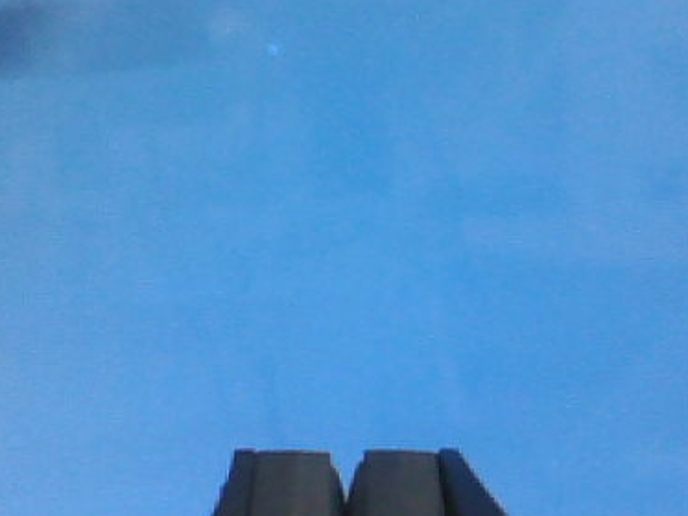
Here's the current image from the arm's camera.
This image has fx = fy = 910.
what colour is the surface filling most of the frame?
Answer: It's blue.
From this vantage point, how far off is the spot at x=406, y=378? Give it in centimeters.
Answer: About 45.4 centimetres from the camera.
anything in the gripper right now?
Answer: Nothing that I can see
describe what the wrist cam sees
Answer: A plain blue surface fills nearly the whole view, with two dark gripper fingertips at the bottom edge and a darker patch in the top left corner.
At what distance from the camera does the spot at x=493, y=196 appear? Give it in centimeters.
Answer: Around 41.6 centimetres.
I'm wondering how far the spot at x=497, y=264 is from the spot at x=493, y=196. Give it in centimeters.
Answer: Roughly 3.4 centimetres.
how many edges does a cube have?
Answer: 12 edges
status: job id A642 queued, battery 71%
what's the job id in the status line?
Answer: A642
